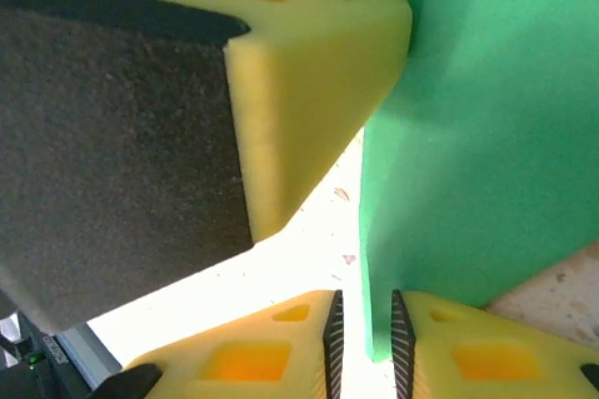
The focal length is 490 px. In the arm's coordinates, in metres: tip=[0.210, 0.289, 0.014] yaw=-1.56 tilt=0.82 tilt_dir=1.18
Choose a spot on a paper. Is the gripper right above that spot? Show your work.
Paper: pixel (559, 78)
Going straight down, the gripper lands at: (379, 308)
Offset right in the picture ≈ 0.032 m
Offset up in the picture ≈ 0.046 m
Picture right, in the arm's axes = (cos(yaw), sin(yaw)) = (cos(-1.56), sin(-1.56)) = (0.011, -1.000)
Picture up, in the arm's axes = (-sin(yaw), cos(yaw)) = (1.000, 0.011)
Move = offset right · picture right + offset up · picture up = 0.032 · (0.011, -1.000) + 0.046 · (1.000, 0.011) = (0.046, -0.031) m
Goal = tip + move = (0.210, 0.289) + (0.046, -0.031) = (0.256, 0.258) m
Distance to move = √(0.046² + (-0.031)²) = 0.055 m
Lined up (within 0.02 m)? 0.055 ≥ 0.02, so no
